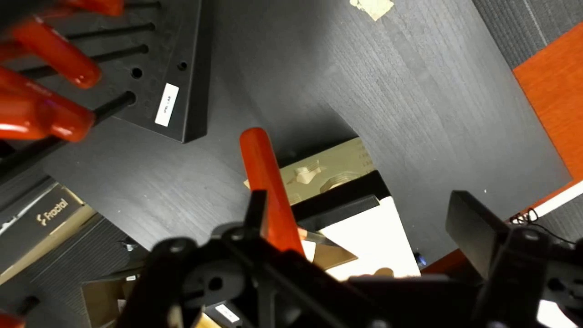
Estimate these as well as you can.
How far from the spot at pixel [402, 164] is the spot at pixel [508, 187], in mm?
Roughly 145 mm.
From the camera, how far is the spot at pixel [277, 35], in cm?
Depth: 35.8 cm.
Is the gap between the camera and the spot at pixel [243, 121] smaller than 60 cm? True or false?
True.
